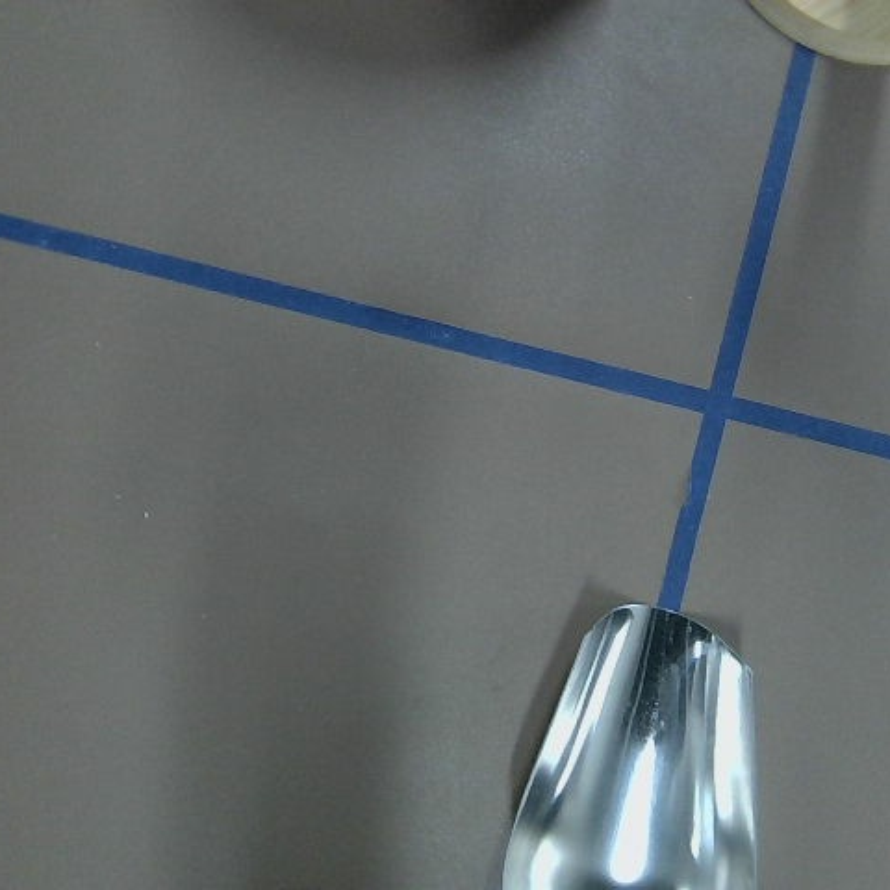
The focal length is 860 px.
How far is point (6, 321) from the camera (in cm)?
35.1
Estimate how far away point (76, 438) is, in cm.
35.1
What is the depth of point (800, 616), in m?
0.363
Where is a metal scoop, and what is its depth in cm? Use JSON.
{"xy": [638, 796], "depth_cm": 33.4}
